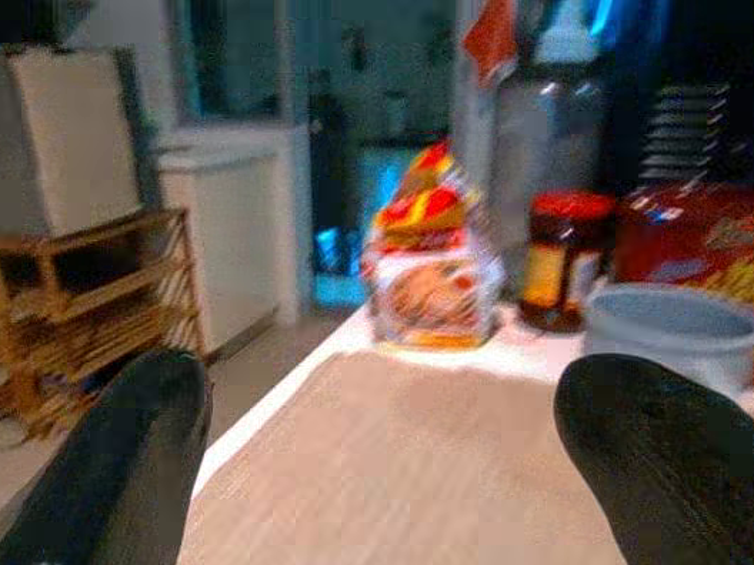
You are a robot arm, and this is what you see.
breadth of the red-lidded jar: 2.1 inches
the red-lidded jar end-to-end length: 4.4 inches
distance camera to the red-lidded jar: 17.3 inches
